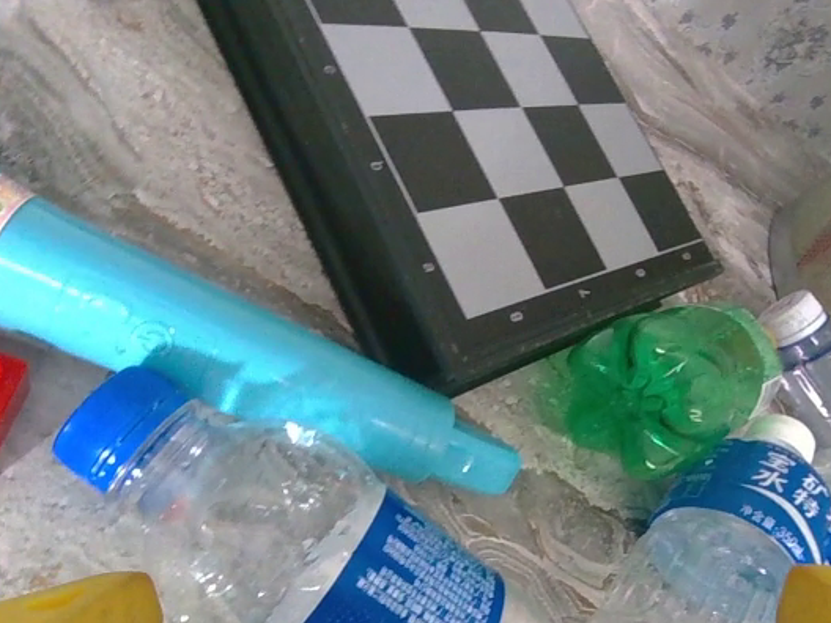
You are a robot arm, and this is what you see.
**In the camera's view, which way would the blue-capped bottle at (323,560) need to slide to line up with the green bottle at (669,379): left or right?**
right

**If you scanned the image starting at its right edge, which would you reach last, the blue-capped bottle at (323,560) or the green bottle at (669,379)?**
the blue-capped bottle

